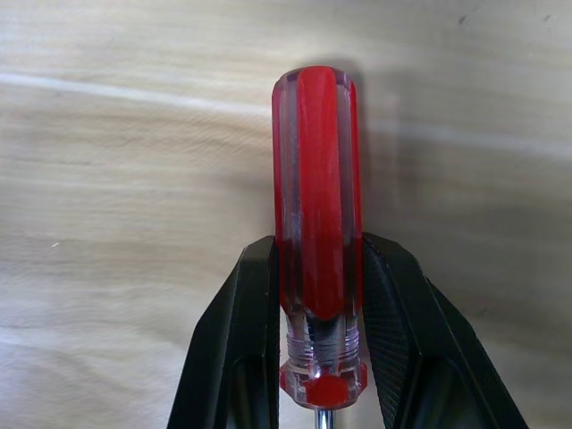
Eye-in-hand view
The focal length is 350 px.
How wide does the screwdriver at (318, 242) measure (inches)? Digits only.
0.9
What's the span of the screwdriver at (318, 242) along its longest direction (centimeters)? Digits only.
8.7
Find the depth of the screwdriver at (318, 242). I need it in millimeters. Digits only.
85
